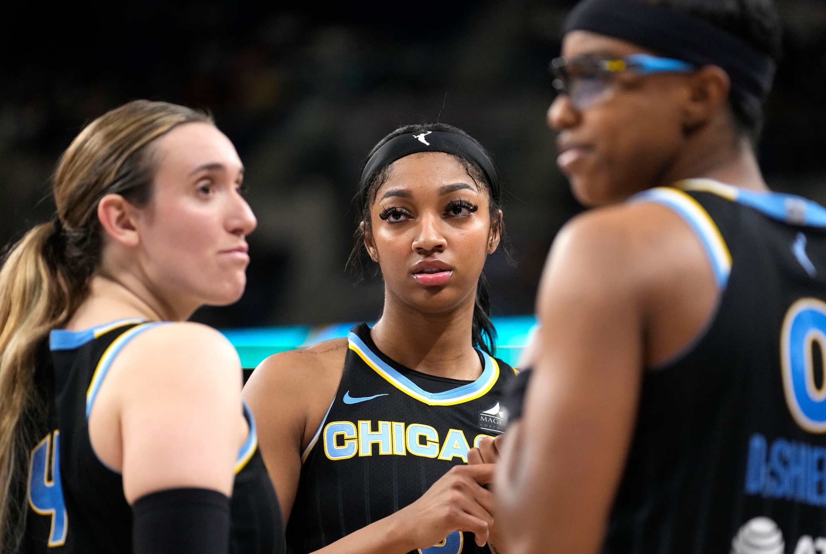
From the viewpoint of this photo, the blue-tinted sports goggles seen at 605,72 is 118.3 centimetres away.
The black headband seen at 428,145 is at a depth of 176.1 centimetres.
